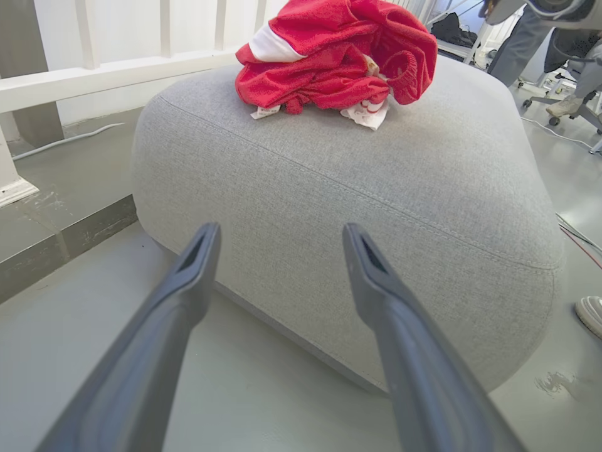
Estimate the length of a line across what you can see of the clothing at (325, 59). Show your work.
Real size ≈ 22.9 cm
Edge pixels: (236, 52), (434, 69)
Apparent size = √((434 - 236)² + (69 - 52)²) = 199 px
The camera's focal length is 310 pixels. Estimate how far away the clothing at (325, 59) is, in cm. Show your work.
Distance = focal length · real size / apparent size = 310 · 22.9 / 199 = 35.7 cm
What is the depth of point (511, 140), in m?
0.42
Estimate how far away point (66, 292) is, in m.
0.49
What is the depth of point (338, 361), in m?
0.41
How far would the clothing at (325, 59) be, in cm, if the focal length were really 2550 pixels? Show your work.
Distance = focal length · real size / apparent size = 2550 · 22.9 / 199 = 293.4 cm
